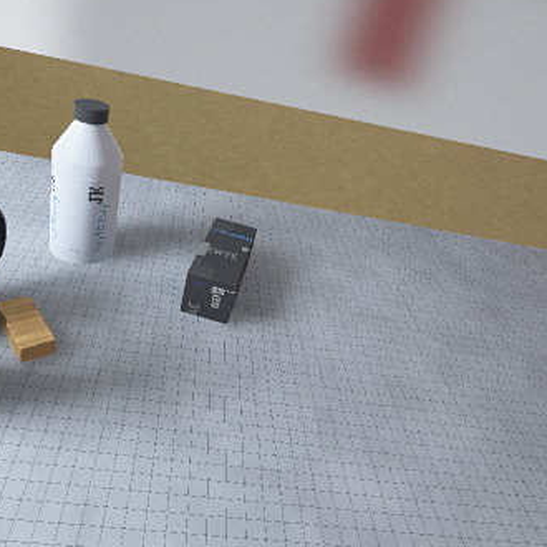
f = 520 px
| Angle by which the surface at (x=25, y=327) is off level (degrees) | 0 degrees |
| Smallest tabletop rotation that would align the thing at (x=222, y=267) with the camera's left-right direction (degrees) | 83 degrees |
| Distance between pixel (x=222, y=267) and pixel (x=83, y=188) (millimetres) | 142 mm |
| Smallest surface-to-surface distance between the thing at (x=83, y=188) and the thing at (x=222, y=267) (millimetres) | 89 mm |
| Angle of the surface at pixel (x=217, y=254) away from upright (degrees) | 90 degrees |
